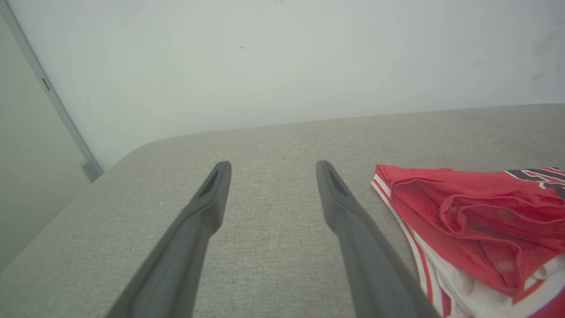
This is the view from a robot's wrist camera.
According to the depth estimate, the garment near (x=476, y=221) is 6.7 inches from the camera.
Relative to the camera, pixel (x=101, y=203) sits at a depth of 12.8 inches.
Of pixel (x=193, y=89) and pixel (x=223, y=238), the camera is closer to pixel (x=223, y=238).
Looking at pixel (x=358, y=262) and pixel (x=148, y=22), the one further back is pixel (x=148, y=22).
